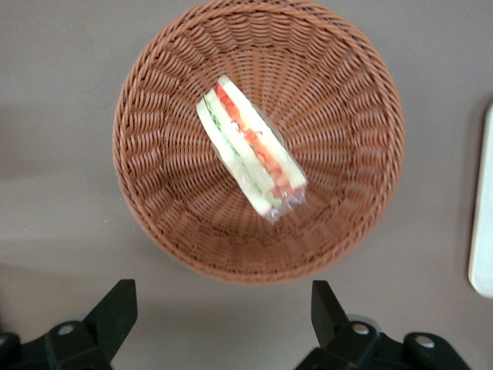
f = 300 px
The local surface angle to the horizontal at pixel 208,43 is 62 degrees.
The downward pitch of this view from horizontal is 76 degrees.
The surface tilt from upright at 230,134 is 46 degrees.
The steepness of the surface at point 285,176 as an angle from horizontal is 28 degrees.
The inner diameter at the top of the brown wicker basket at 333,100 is 0.275m.
